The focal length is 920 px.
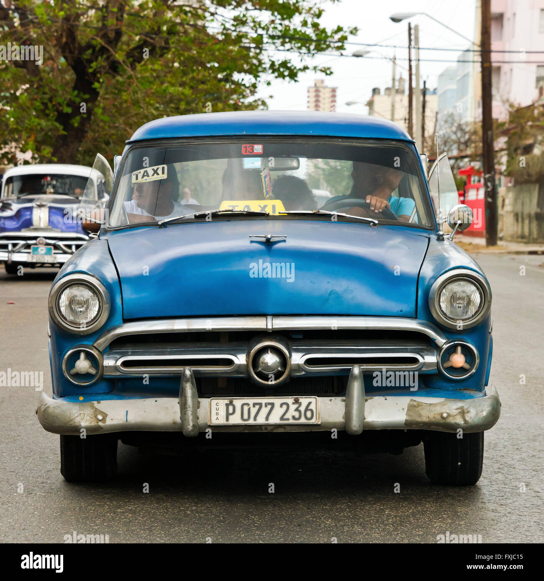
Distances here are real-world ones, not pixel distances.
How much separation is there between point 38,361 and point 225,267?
15.8ft

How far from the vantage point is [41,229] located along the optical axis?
55.2 ft

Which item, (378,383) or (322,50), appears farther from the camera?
(322,50)

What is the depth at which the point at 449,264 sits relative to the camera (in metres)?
4.05

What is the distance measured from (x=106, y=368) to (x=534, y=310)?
9748 millimetres

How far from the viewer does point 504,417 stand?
6.17 m

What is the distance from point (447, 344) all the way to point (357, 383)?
0.44m

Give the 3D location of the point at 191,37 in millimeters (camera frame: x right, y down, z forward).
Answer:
(-2063, -6457, 23531)

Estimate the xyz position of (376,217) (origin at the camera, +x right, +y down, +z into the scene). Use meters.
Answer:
(0.56, -0.39, 4.96)

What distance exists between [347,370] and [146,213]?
5.41 feet

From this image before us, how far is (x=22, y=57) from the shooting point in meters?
23.1

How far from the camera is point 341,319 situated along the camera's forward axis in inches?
154

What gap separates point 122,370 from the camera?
13.0ft

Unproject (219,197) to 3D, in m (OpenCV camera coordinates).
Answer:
(-0.28, -0.50, 4.98)

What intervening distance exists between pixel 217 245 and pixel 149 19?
2107 centimetres

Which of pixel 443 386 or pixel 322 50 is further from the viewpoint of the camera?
pixel 322 50

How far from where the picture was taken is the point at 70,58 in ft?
78.3

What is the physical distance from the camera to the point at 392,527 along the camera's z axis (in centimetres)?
385

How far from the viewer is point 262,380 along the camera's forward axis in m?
3.88
